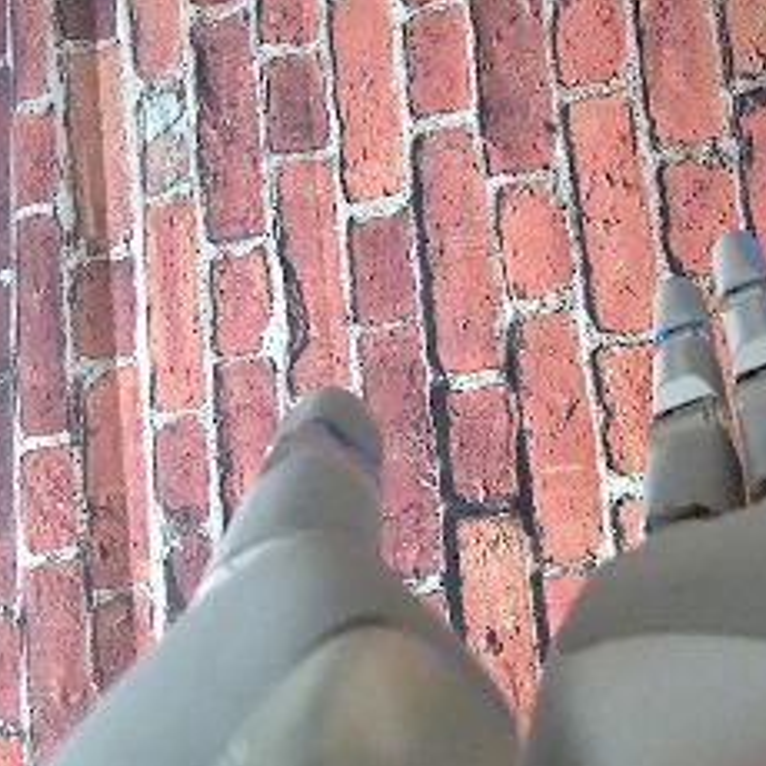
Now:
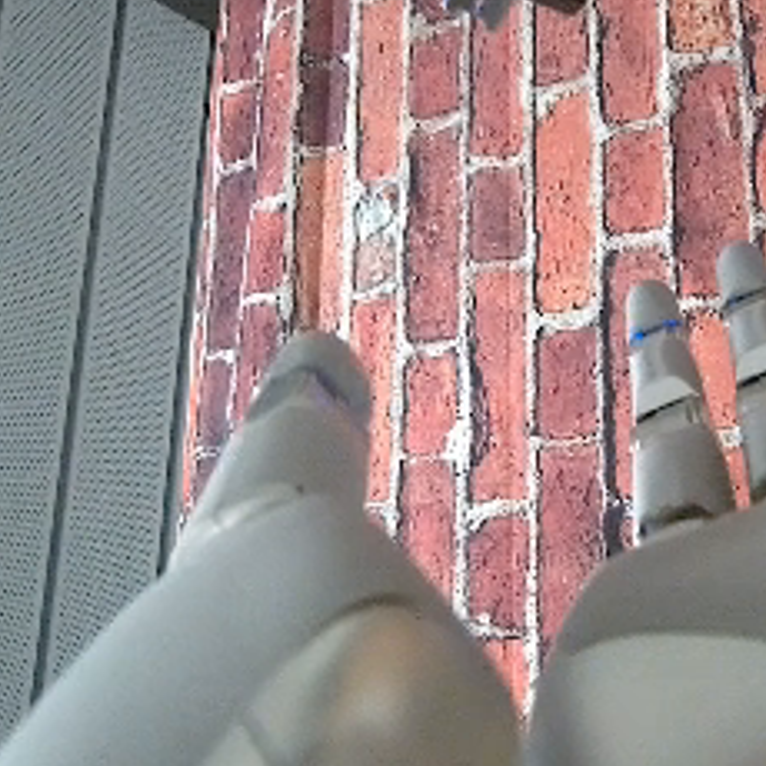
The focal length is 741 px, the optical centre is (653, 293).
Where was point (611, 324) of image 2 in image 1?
[424, 208]
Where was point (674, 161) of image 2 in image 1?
[476, 40]
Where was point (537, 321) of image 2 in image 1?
[348, 210]
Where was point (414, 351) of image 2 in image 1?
[219, 252]
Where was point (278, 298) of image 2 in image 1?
[55, 208]
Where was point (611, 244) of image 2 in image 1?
[418, 128]
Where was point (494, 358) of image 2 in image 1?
[306, 251]
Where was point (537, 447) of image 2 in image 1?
[357, 335]
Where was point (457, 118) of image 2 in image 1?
[244, 3]
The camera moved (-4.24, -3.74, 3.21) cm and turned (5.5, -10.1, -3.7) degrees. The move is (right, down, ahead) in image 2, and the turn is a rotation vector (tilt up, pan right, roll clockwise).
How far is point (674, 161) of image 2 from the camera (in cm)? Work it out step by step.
Match in image 1: (476, 40)
Lens distortion: small, but non-square pixels can throw off triangulation
Depth: about 63.0 cm
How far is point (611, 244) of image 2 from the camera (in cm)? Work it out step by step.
Match in image 1: (418, 128)
Lens distortion: small, but non-square pixels can throw off triangulation
Depth: about 63.6 cm
